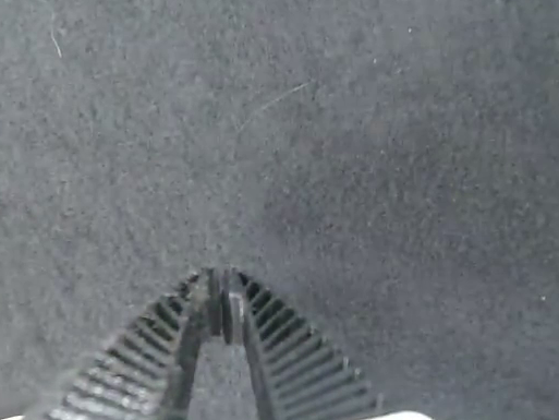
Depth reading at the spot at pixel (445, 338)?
141 millimeters

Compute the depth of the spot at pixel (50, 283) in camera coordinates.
156 millimeters

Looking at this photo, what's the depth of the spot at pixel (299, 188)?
143 millimeters

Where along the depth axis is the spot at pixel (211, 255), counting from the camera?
148 millimeters

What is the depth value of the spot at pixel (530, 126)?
134 millimeters

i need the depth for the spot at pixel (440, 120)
137 millimeters

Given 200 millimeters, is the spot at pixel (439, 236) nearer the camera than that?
yep

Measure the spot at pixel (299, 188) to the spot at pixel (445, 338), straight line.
59 millimeters

